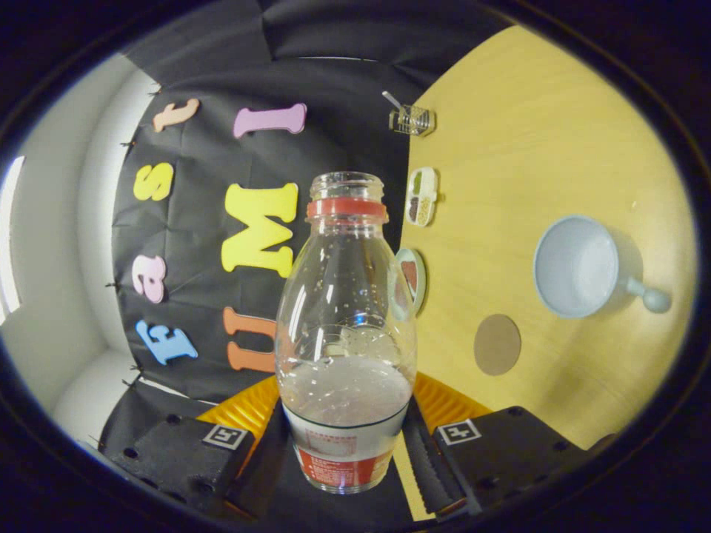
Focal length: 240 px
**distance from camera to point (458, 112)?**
about 14.6 in

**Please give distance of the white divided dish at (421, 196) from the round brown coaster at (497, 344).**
about 16.2 in

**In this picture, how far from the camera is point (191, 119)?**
about 25.8 in

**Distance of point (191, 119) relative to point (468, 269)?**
about 46.1 in

